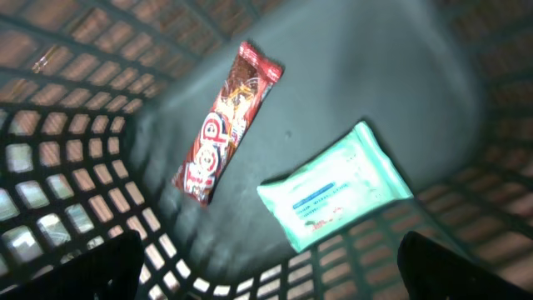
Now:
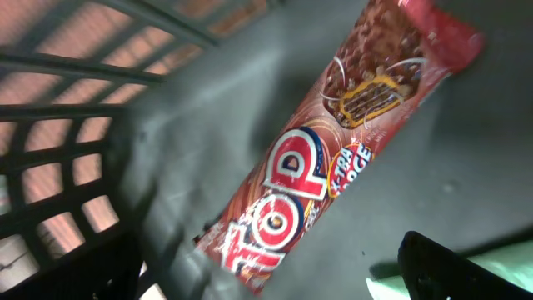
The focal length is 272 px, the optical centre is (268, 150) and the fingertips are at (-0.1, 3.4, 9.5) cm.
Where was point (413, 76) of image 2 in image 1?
[255, 85]
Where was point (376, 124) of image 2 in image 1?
[245, 107]
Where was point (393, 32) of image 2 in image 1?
[244, 68]
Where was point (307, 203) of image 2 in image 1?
[220, 147]
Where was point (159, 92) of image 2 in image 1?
[147, 105]
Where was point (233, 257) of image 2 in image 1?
[189, 183]
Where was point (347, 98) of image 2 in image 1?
[230, 96]
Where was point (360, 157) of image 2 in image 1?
[241, 123]
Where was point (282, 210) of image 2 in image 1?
[210, 152]
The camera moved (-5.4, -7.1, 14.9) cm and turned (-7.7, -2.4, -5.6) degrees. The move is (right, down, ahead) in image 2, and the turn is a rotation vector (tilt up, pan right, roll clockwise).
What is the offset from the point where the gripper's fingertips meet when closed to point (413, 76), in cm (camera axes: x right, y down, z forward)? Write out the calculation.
Same point in image 1: (255, 85)
Lens distortion: small
Without the rotation = (255, 85) rotated by (7.7, 2.4, 5.6) degrees = (275, 44)
Shift in x = 275 - 413 = -138 px
Pixels from centre = 275 - 268 = 7 px
Depth = (focal length · move right - pixels from centre · move ahead) / shift = (272 · (-5.4) - 7 · 14.9) / (-138) = (-1468.8 - 104.3) / (-138) = -1573.1 / (-138) = 11.4 cm
Right of the camera = (x - centre x) · depth / focal length = (413 - 268) · 11.4 / 272 = 6.1 cm
Down from the camera = (y - centre y) · depth / focal length = (76 - 150) · 11.4 / 272 = -3.1 cm
From the fingertips = (right, down, depth) - fingertips = (6.1, -3.1, 11.4) - (-0.1, 3.4, 9.5) = (6.2, -6.5, 1.9) cm
Is that point where the fingertips would close? no
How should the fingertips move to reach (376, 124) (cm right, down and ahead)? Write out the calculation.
Same point in image 1: (245, 107)
Lens distortion: small
Without the rotation = (245, 107) rotated by (7.7, 2.4, 5.6) degrees = (262, 67)
Shift in x = 262 - 376 = -114 px
Pixels from centre = 262 - 268 = -6 px
Depth = (focal length · move right - pixels from centre · move ahead) / shift = (272 · (-5.4) - (-6) · 14.9) / (-114) = (-1468.8 - (-89.4)) / (-114) = -1379.4 / (-114) = 12.1 cm
Right of the camera = (x - centre x) · depth / focal length = (376 - 268) · 12.1 / 272 = 4.8 cm
Down from the camera = (y - centre y) · depth / focal length = (124 - 150) · 12.1 / 272 = -1.2 cm
From the fingertips = (right, down, depth) - fingertips = (4.8, -1.2, 12.1) - (-0.1, 3.4, 9.5) = (4.9, -4.6, 2.6) cm
Is that point where the fingertips would close? no
